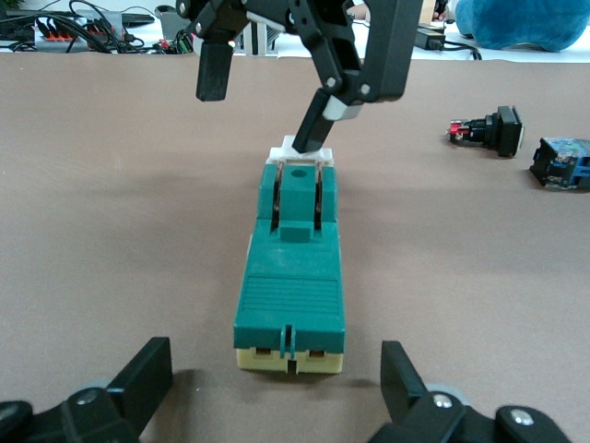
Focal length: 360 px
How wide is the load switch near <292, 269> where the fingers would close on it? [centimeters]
I'd put it at 4.3 centimeters.

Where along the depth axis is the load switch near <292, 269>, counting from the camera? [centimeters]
Around 15.9 centimeters.

